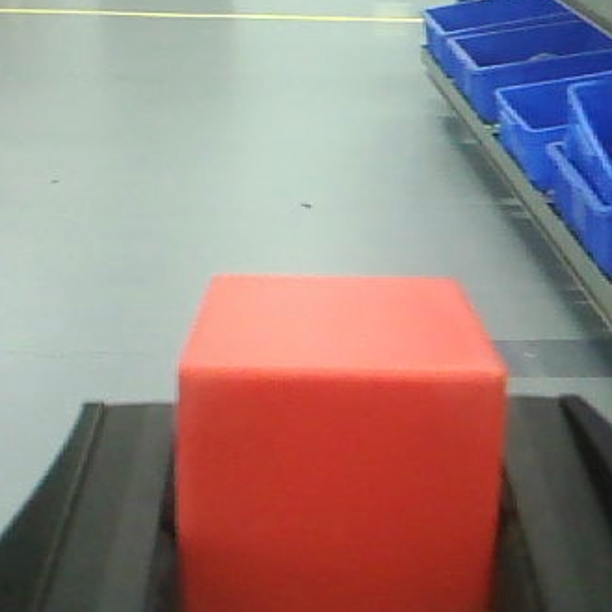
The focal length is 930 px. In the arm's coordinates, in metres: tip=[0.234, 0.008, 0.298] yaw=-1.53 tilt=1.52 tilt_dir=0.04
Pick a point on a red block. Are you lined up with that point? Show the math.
Red block: pixel (341, 458)
Where the gripper would land if lowered straight down: (326, 444)
Offset right in the image: about 0.002 m
Offset up in the image: about -0.009 m
Image right, in the arm's axes = (cos(yaw), sin(yaw)) = (cos(-1.53), sin(-1.53)) = (0.041, -0.999)
Image up, in the arm's axes = (-sin(yaw), cos(yaw)) = (0.999, 0.041)
Move = offset right * image right + offset up * image up = 0.002 * (0.041, -0.999) + (-0.009) * (0.999, 0.041) = (-0.009, -0.002) m
Target = tip + move = (0.234, 0.008) + (-0.009, -0.002) = (0.225, 0.006) m
Length of the move = sqrt((-0.009)^2 + (-0.002)^2) = 0.009 m
Lined up (within 0.02 m)? 0.009 < 0.02, so yes
